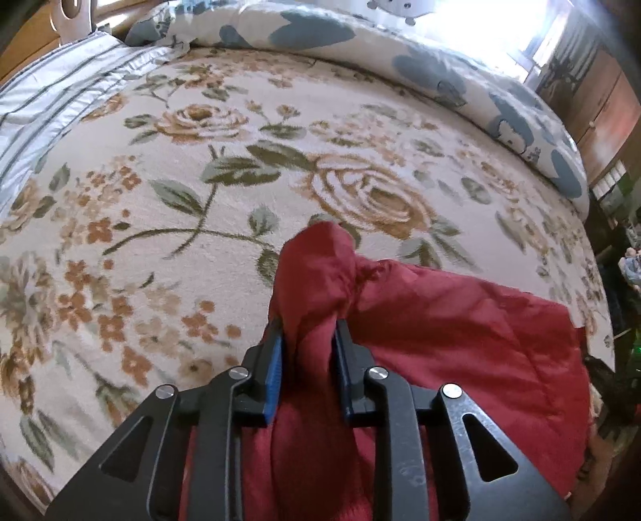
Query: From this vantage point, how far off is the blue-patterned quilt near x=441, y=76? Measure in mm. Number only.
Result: 460
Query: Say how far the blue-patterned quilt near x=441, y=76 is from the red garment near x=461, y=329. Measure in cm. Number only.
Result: 69.3
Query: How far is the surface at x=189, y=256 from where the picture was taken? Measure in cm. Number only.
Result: 20.2
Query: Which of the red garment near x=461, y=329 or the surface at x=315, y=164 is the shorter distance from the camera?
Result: red garment near x=461, y=329
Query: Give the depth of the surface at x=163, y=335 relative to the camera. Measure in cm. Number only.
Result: 16.4
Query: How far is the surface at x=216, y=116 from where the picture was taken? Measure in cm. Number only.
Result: 30.2
